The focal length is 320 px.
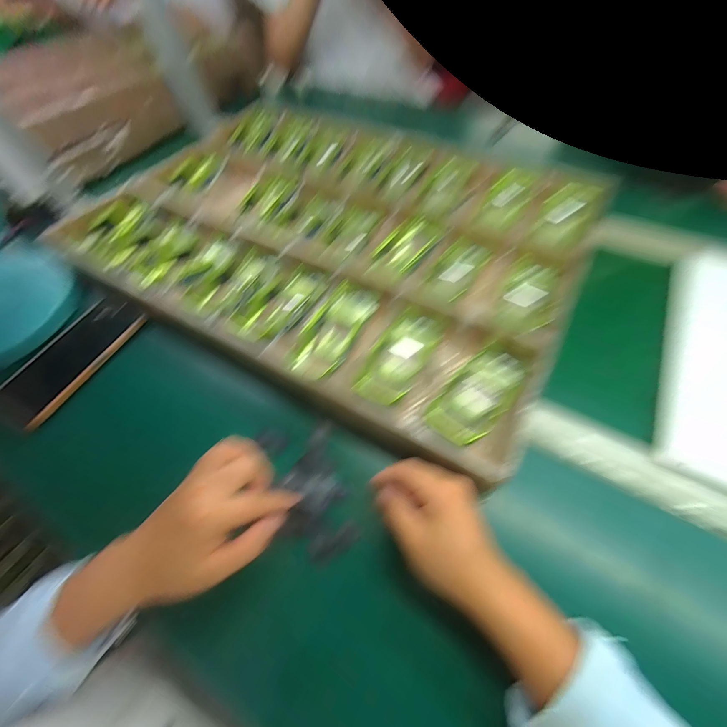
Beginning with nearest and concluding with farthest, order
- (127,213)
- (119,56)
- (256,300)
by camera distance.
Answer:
(256,300)
(127,213)
(119,56)

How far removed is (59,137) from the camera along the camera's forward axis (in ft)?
1.786

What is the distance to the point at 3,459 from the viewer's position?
978 mm

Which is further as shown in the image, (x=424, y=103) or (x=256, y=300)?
(x=424, y=103)

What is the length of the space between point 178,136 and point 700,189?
964 millimetres

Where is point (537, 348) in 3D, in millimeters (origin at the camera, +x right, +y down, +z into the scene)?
(178, -16, 328)

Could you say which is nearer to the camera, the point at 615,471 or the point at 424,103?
the point at 615,471

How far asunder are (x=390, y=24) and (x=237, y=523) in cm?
98.8

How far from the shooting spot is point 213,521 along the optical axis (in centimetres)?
21.2

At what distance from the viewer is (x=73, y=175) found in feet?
1.858

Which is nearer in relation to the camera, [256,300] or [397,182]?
[256,300]

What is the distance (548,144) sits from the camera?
70.7 centimetres

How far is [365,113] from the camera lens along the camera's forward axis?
35.78 inches

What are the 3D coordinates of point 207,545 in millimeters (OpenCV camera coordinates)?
(-103, 120, 213)

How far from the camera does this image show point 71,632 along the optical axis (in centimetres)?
20.6

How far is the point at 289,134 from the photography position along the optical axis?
60.0 centimetres

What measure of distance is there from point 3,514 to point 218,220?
1.058 m

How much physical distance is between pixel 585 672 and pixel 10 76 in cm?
118.3

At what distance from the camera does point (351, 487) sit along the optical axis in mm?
298

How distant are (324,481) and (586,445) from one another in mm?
250

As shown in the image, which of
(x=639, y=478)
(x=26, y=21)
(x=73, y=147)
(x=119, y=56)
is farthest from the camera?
(x=26, y=21)

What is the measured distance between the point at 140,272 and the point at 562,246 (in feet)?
1.851

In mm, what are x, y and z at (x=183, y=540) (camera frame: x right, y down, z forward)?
(-115, 113, 204)
